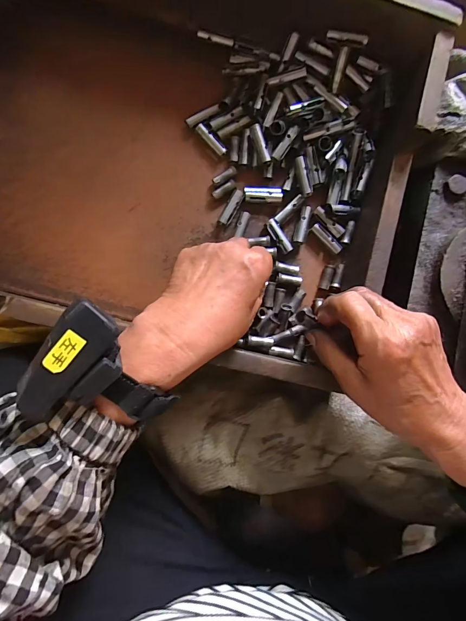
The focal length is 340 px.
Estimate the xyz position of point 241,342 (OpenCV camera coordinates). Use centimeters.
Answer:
(0.9, 3.1, 32.6)

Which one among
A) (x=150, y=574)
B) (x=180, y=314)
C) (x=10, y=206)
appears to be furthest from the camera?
(x=10, y=206)

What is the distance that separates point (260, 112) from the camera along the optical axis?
0.33 meters

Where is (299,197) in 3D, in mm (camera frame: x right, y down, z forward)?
(66, -112, 335)

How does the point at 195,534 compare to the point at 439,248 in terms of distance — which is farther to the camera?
the point at 195,534

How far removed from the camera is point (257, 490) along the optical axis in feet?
1.11

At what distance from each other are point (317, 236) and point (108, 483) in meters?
0.29

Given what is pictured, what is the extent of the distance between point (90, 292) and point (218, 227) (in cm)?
14.0

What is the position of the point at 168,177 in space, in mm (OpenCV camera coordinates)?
(-65, -133, 337)

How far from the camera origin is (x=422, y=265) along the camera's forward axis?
322 millimetres

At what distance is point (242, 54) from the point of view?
336 mm

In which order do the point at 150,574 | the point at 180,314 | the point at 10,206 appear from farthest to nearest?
the point at 10,206 → the point at 150,574 → the point at 180,314

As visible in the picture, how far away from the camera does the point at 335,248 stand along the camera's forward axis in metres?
0.34

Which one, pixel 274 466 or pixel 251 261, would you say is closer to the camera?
pixel 251 261

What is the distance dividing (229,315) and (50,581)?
0.20m

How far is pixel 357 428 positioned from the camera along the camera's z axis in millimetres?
325

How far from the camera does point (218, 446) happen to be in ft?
1.06

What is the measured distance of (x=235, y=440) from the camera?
0.33 m

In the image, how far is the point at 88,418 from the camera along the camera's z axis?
0.706 ft

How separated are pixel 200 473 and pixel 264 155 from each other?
312mm

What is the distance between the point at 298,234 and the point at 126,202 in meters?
0.17

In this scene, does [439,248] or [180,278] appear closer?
[180,278]

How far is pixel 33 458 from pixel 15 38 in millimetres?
395
